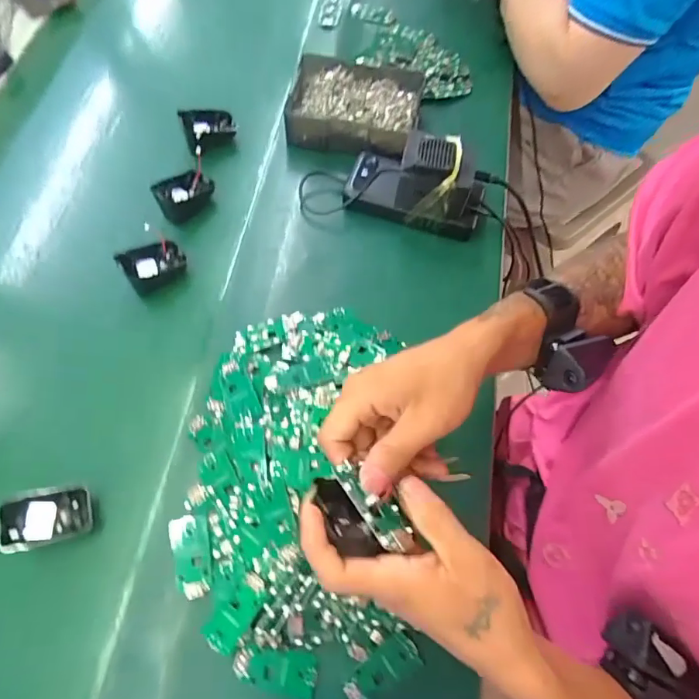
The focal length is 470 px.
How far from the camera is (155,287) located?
1.669 ft

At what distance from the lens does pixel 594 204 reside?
2.951ft

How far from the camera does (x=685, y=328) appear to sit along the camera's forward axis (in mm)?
299

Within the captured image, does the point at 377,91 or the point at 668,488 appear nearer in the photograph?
the point at 668,488

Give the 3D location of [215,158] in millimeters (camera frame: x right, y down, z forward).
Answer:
(-165, -226, 587)

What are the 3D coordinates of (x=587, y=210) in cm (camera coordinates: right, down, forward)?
(42.8, -24.4, 90.1)

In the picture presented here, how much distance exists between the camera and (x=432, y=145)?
514mm

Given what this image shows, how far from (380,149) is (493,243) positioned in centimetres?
17.9

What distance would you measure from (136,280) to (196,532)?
26.6cm

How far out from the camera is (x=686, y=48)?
2.255 feet

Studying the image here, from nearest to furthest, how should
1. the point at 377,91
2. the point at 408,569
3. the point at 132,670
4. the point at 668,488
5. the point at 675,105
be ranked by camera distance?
the point at 408,569, the point at 668,488, the point at 132,670, the point at 377,91, the point at 675,105

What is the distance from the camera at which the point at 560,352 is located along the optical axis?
1.120ft

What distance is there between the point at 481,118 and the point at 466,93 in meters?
0.04

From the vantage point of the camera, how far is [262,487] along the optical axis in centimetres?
38.8

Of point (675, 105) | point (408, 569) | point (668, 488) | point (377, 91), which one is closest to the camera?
point (408, 569)

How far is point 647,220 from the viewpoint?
343 mm

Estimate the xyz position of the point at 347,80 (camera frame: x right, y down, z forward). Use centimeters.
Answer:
(-0.6, -33.9, 64.2)

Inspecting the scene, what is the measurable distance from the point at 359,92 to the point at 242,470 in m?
0.50

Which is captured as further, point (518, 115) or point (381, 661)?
point (518, 115)

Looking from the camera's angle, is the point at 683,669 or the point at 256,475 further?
the point at 256,475

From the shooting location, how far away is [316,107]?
0.61m

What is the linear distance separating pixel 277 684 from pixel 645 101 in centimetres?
88.9

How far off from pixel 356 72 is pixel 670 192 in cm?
44.9
